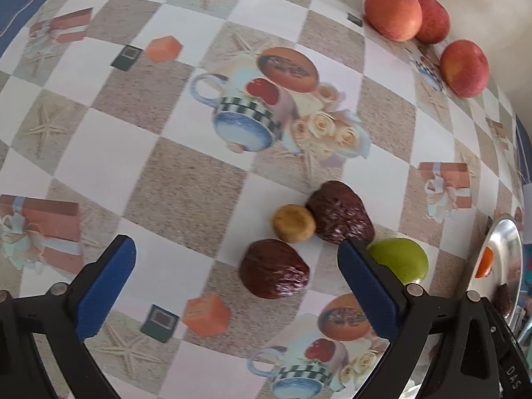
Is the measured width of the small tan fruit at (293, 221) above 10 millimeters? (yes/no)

yes

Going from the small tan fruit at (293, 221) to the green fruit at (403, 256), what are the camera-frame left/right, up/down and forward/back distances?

right: 80 millimeters / down: 28 millimeters / back: 9 millimeters

